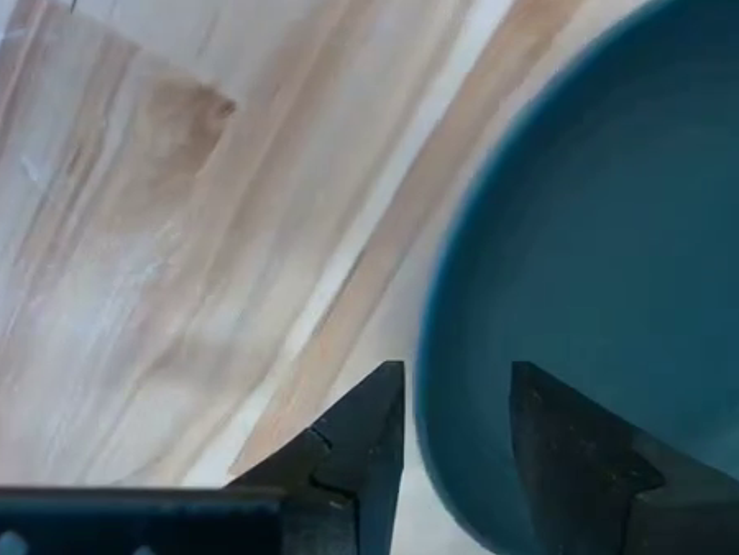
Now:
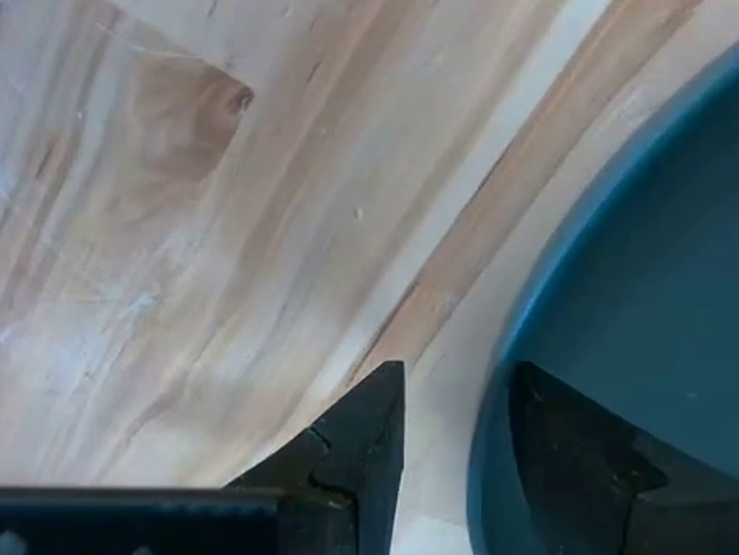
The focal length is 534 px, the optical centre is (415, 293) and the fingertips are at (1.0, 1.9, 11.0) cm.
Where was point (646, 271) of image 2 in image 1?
[540, 235]
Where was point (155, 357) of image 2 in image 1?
[157, 318]
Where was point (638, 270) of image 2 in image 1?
[534, 233]
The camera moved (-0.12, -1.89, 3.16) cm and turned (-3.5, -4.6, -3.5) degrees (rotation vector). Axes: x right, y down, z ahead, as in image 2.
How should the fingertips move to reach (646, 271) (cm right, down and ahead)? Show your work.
In image 1: (540, 235)
Lens distortion: small
Corrected for the turn = (540, 235) rotated by (3.5, 4.6, 3.5) degrees = (592, 209)
Parallax in y = 209 - 271 = -62 px
Pixels from centre = 209 - 293 = -84 px
Depth = (focal length × move down - pixels from centre × move ahead) / parallax = (534 × (-1.89) - (-84) × 3.16) / (-62) = (-1009.26 - (-265.44)) / (-62) = -743.82 / (-62) = 12.0 cm
Right of the camera = (x - centre x) × depth / focal length = (646 - 415) × 12.0 / 534 = 5.2 cm
Down from the camera = (y - centre y) × depth / focal length = (271 - 293) × 12.0 / 534 = -0.5 cm
From the fingertips = (right, down, depth) - fingertips = (5.2, -0.5, 12.0) - (1.0, 1.9, 11.0) = (4.2, -2.4, 1.0) cm
Between the fingers? no
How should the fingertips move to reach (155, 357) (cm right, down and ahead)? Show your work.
In image 1: (157, 318)
Lens distortion: small
Corrected for the turn = (157, 318) rotated by (3.5, 4.6, 3.5) degrees = (208, 271)
Parallax in y = 271 - 357 = -86 px
Pixels from centre = 271 - 293 = -22 px
Depth = (focal length × move down - pixels from centre × move ahead) / parallax = (534 × (-1.89) - (-22) × 3.16) / (-86) = (-1009.26 - (-69.52)) / (-86) = -939.74 / (-86) = 10.9 cm
Right of the camera = (x - centre x) × depth / focal length = (155 - 415) × 10.9 / 534 = -5.3 cm
Down from the camera = (y - centre y) × depth / focal length = (357 - 293) × 10.9 / 534 = 1.3 cm
From the fingertips = (right, down, depth) - fingertips = (-5.3, 1.3, 10.9) - (1.0, 1.9, 11.0) = (-6.3, -0.6, -0.1) cm
Between the fingers? no
